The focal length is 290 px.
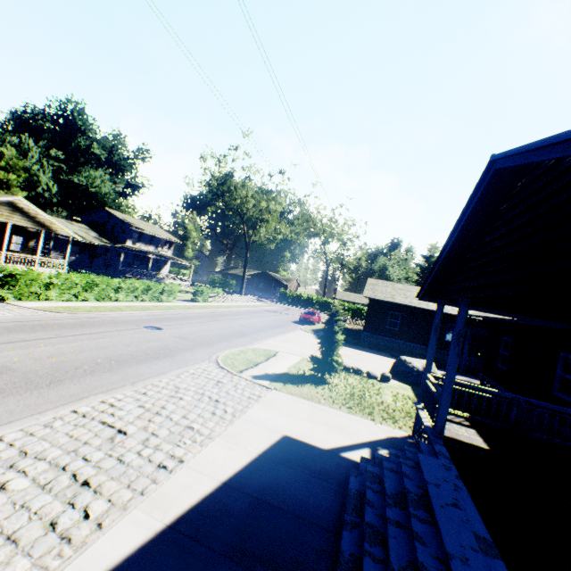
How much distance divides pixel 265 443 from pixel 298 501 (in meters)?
1.86

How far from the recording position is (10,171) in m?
41.1

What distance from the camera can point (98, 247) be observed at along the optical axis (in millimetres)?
38875

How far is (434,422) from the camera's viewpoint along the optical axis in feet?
24.2

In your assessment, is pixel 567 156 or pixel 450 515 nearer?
pixel 567 156

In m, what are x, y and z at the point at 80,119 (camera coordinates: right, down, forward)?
(-37.83, -30.58, 52.75)

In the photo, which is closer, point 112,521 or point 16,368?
point 112,521

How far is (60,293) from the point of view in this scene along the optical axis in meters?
18.2

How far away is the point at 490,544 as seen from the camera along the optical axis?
12.5ft

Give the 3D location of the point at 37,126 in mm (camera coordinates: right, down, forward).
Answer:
(-44254, -28466, 51031)

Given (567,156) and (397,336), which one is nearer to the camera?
(567,156)

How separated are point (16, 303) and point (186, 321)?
29.9 feet

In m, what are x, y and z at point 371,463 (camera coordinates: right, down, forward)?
(2.05, 4.25, 6.81)

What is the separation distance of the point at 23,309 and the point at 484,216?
20.0m

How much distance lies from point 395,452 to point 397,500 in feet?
6.47

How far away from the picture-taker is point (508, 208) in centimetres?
523

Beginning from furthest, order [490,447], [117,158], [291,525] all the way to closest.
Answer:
[117,158]
[490,447]
[291,525]

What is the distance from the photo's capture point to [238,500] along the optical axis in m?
5.13

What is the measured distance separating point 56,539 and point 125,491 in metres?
1.06

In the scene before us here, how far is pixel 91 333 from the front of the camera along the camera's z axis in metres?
13.2

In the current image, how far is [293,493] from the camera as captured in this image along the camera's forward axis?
5562mm

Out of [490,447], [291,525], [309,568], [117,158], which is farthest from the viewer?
[117,158]

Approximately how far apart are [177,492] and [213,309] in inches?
996
